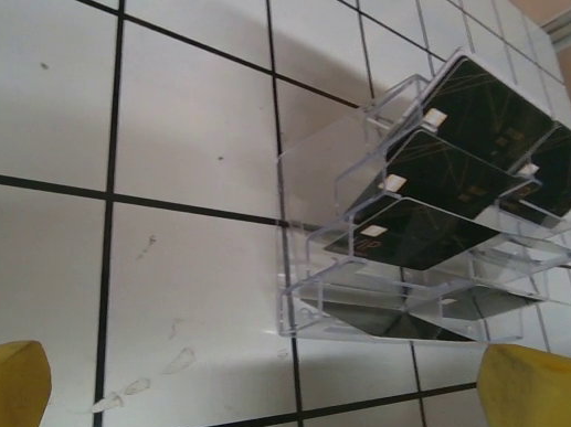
[request] Check whether the camera can see a rack.
[reply] Yes
[request] Report the depth value at the spot at (235,338). (Unit: centimeters) No need to be exact.
[reply] Approximately 21 cm
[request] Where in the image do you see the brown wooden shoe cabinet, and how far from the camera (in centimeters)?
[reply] Can't see any brown wooden shoe cabinet
[request] The cards @ (458,164) or the spot at (228,27), farther from camera?
[reply] The spot at (228,27)
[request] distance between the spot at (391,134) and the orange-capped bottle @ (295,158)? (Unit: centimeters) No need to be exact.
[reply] No orange-capped bottle in this image
[request] How much distance lies between the spot at (267,173) and the spot at (225,113), point to point? (Unit: centimeters) No need to be exact.
[reply] Approximately 4 cm
